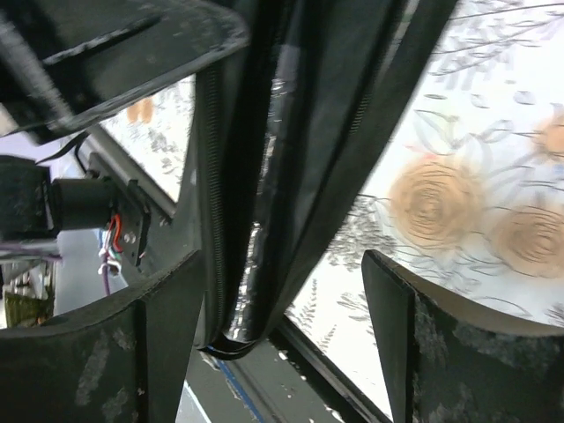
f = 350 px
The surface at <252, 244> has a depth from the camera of 195 millimeters.
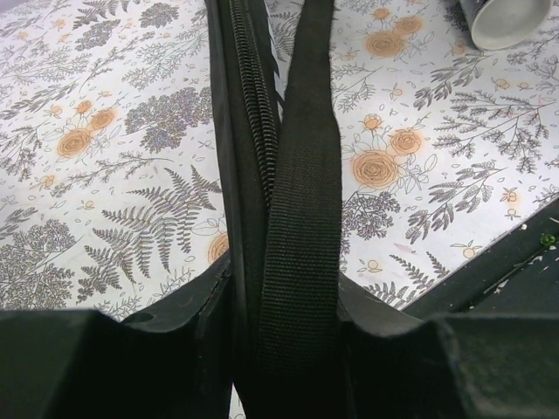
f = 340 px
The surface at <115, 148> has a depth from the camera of 364 millimeters.
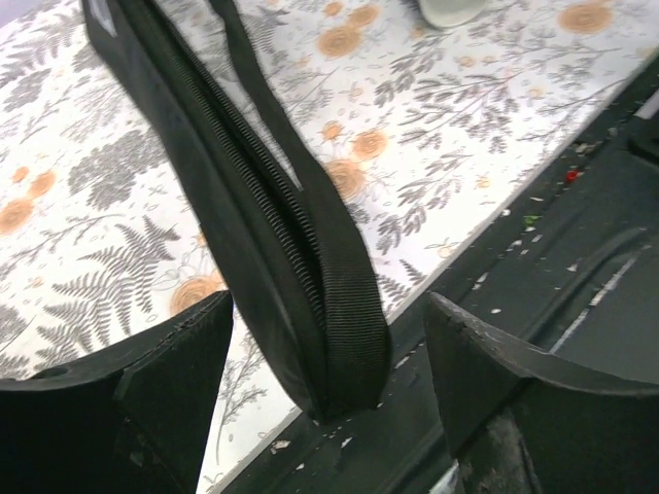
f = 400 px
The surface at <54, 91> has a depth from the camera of 474 millimeters.
